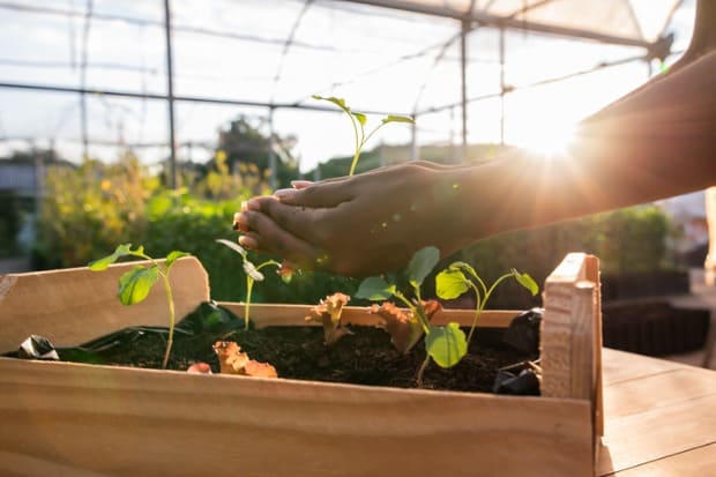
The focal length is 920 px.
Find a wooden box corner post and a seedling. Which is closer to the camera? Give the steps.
Wooden box corner post: pixel (574, 334), depth ≈ 54.0 cm
Seedling: pixel (420, 310), depth ≈ 66.5 cm
Depths: 54.0 < 66.5
Closer to the camera: wooden box corner post
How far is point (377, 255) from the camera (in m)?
0.653
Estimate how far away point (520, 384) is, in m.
0.563
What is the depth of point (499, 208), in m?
0.627
